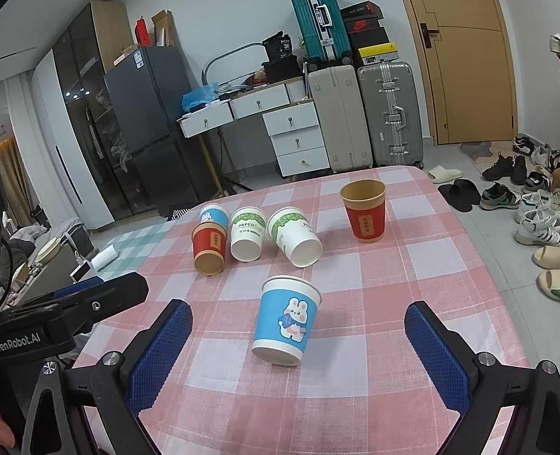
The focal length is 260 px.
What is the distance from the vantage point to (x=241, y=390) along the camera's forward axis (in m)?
0.249

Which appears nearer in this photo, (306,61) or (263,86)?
(306,61)

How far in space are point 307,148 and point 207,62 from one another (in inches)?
48.44

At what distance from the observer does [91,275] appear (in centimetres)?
59.3

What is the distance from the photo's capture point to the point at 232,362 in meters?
0.286

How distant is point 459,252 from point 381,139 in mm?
1390

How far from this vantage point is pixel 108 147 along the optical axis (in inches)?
81.05

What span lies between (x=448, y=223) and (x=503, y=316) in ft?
0.674

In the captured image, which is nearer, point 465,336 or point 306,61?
point 465,336

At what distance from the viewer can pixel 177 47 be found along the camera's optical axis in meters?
1.793

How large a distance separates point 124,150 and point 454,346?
2.632 metres

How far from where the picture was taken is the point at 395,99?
1.327m

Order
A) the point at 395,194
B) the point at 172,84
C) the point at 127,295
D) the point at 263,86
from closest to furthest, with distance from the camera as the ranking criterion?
the point at 127,295, the point at 395,194, the point at 263,86, the point at 172,84

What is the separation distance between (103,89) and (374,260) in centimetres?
262.2

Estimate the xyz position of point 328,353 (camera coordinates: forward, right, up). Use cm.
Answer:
(26.0, 5.3, -14.0)

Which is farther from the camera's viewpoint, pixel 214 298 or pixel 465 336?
pixel 214 298

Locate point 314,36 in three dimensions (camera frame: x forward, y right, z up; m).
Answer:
(1.290, 0.192, 1.196)

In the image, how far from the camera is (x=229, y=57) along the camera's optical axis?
1.777 m

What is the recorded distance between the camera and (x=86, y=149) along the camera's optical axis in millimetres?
2082

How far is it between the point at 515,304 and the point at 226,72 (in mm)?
2371

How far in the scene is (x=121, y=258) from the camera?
0.887 metres

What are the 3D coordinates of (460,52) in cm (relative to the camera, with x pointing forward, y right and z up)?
(135.5, 143.2, 146.0)

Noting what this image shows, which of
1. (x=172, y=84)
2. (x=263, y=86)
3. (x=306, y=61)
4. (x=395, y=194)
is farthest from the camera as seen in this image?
(x=172, y=84)
